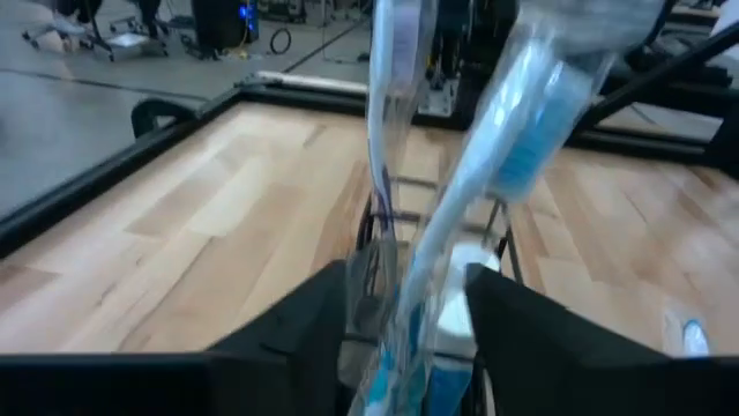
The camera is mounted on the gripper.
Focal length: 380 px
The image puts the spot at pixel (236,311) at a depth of 0.250m.
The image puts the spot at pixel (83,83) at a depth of 3.045m.
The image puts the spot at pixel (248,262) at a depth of 0.290m.
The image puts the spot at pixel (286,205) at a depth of 0.364m.
